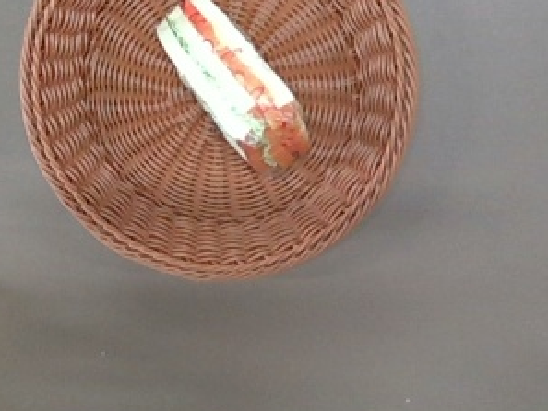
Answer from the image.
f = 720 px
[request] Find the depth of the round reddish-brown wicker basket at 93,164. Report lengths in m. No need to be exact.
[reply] About 0.57 meters.
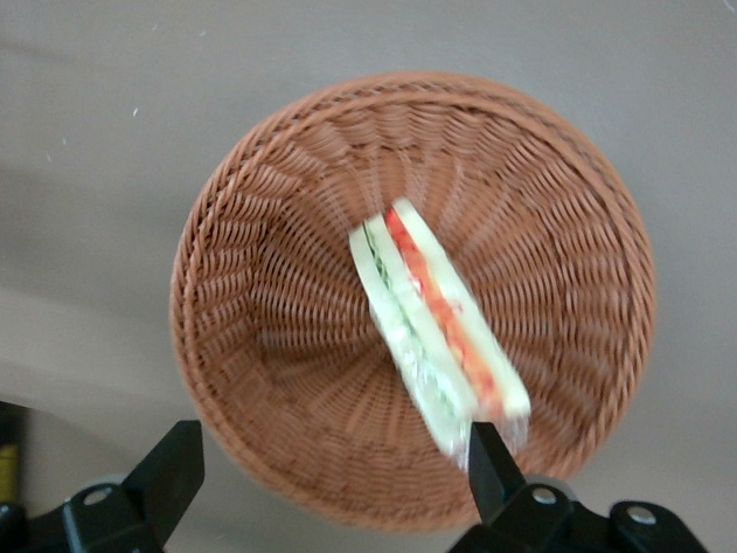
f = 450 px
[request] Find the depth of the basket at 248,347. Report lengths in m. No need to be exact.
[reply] About 0.32 meters.
